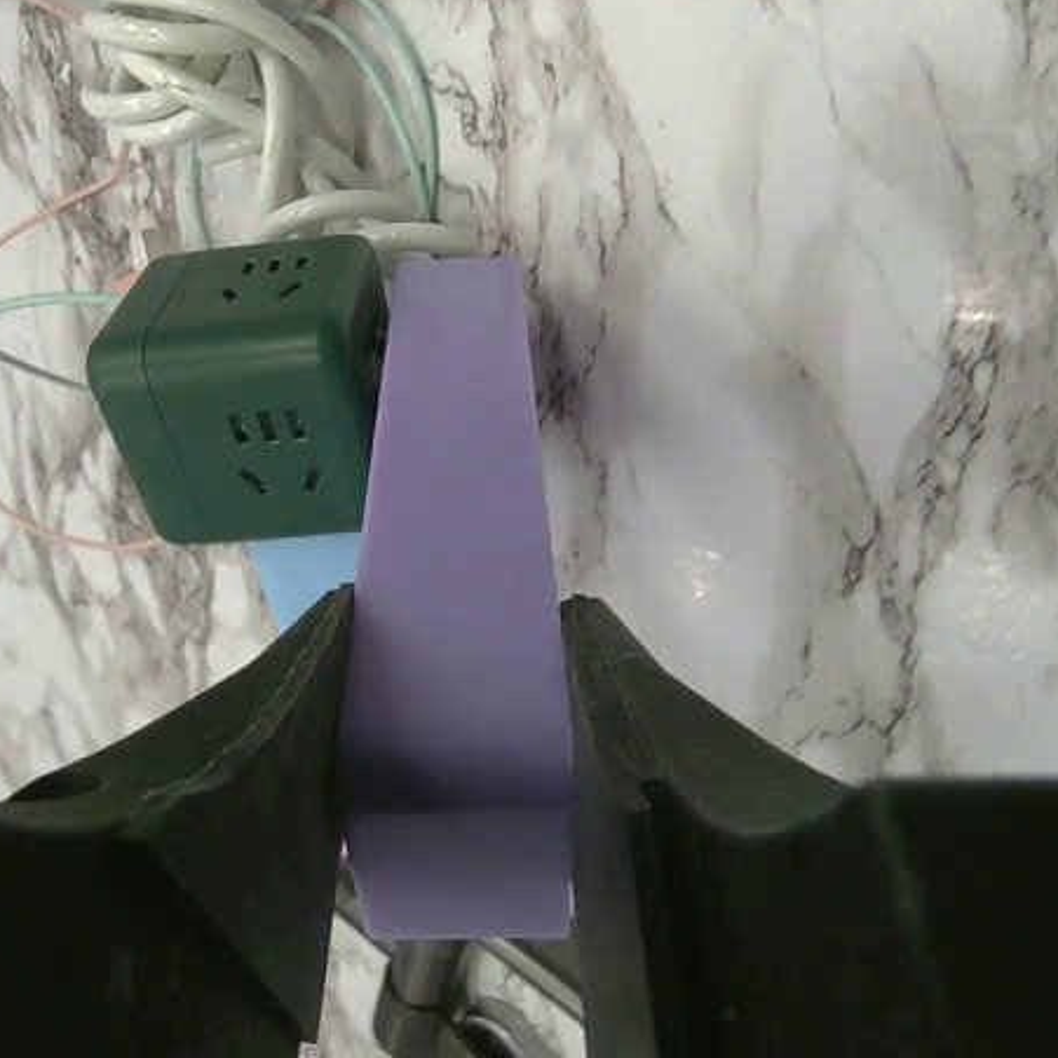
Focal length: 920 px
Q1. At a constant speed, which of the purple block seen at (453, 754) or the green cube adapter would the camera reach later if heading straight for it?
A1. the green cube adapter

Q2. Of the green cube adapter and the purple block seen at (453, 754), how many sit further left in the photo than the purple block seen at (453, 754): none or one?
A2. one

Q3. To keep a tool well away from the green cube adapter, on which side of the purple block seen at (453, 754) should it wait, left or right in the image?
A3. right

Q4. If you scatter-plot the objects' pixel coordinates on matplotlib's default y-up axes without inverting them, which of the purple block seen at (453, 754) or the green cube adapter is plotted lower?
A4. the green cube adapter

